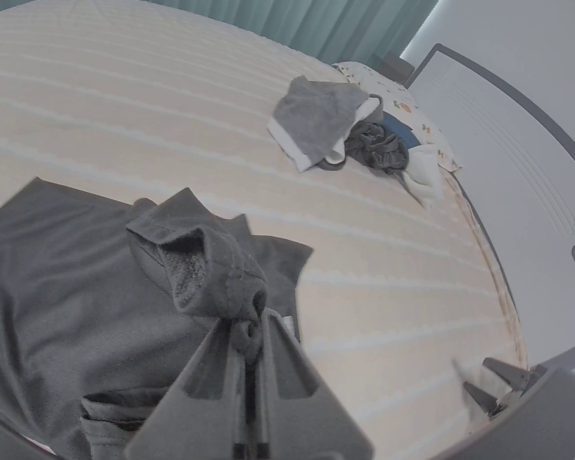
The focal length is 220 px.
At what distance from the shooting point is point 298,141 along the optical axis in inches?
13.93

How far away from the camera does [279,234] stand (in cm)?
26.9

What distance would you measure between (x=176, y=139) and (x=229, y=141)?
0.08 meters

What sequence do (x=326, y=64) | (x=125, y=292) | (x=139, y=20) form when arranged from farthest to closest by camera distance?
(x=326, y=64) > (x=139, y=20) > (x=125, y=292)

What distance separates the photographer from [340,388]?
0.684 ft

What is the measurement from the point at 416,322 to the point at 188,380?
0.35 m

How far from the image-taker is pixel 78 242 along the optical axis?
14.0cm

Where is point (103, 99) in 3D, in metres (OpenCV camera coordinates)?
(-0.277, -0.196, 0.229)

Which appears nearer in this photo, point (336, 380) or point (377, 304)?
point (336, 380)

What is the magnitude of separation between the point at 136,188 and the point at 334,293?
25.7cm

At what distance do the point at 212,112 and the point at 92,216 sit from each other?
26.1cm

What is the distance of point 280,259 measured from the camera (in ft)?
0.79

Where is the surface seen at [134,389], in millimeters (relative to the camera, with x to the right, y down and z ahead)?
(-101, 118, 117)

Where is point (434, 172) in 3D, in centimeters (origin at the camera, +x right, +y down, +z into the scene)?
(35.5, -12.5, 47.9)

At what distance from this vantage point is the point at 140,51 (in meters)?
0.34

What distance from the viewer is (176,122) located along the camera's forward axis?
0.913ft

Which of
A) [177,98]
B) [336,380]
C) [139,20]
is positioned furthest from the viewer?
[139,20]

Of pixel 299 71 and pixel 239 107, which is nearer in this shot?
pixel 239 107

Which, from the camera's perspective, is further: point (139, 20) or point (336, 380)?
point (139, 20)

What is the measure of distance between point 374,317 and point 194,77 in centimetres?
53.0

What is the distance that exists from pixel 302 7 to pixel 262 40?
1.878 feet

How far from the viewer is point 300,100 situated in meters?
0.36

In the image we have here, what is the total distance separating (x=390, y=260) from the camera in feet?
1.15
